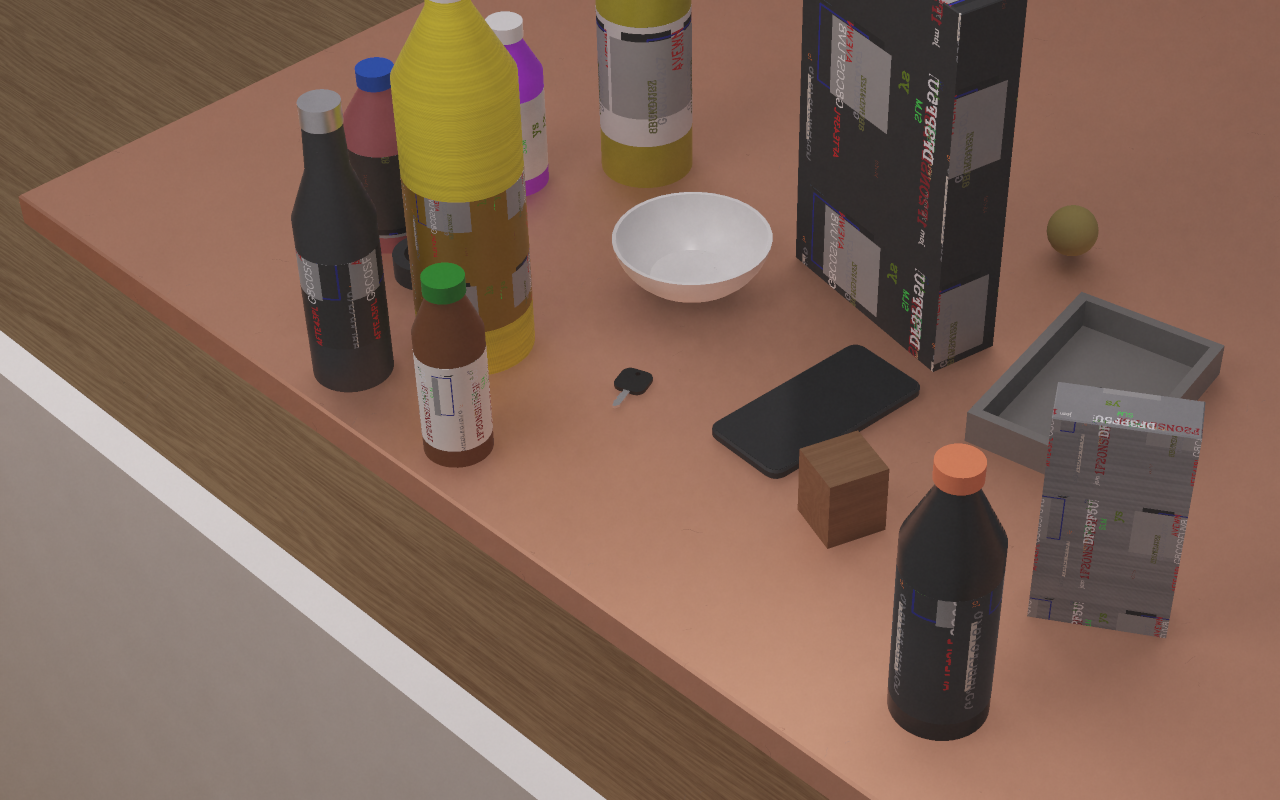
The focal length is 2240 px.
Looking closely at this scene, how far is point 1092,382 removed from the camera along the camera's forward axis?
5.337 feet

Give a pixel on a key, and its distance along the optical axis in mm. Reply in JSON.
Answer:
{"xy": [631, 384], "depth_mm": 1636}

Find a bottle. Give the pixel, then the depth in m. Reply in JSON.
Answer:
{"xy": [339, 256], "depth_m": 1.564}

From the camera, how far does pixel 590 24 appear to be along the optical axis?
6.714 ft

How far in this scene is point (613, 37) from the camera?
1.758 meters

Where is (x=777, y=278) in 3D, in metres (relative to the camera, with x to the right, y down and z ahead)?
(0.107, -0.094, 1.738)

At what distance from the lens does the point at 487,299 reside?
5.284 feet

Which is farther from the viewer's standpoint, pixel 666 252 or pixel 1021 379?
pixel 666 252

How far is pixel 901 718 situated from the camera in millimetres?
1372

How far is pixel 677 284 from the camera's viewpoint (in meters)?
1.669

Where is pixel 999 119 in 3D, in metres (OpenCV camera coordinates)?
(0.246, -0.192, 1.531)

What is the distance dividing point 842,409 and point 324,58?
0.670 meters

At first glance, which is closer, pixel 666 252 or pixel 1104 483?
pixel 1104 483

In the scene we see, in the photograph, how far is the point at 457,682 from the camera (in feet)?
8.256

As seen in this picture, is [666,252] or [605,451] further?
[666,252]

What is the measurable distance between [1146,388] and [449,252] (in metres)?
0.512

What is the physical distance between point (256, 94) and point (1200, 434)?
96.9 centimetres

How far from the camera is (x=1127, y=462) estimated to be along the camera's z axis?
53.07 inches

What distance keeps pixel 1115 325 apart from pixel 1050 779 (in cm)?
43.9
